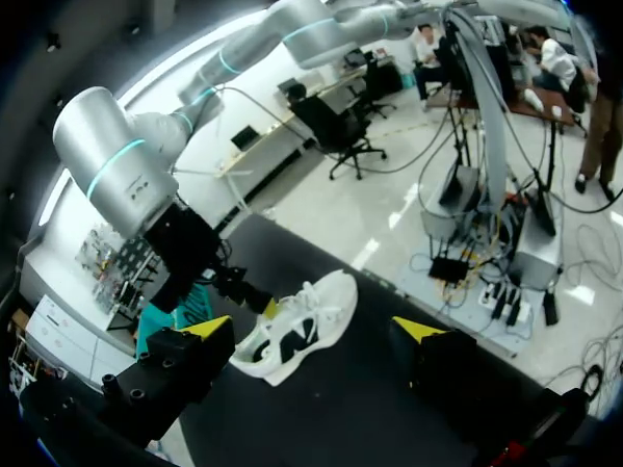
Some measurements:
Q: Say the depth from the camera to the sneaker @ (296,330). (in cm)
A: 36.9 cm.
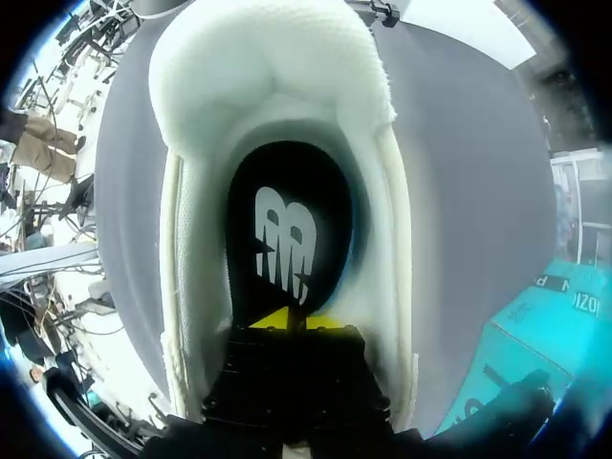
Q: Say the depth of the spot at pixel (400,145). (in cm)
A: 12.4 cm.
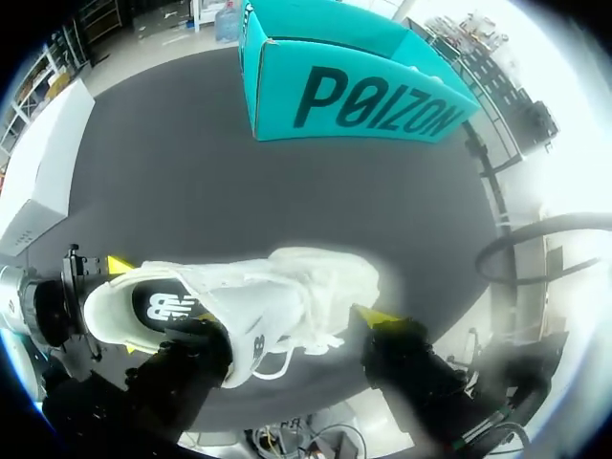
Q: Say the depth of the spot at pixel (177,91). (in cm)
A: 24.7 cm.
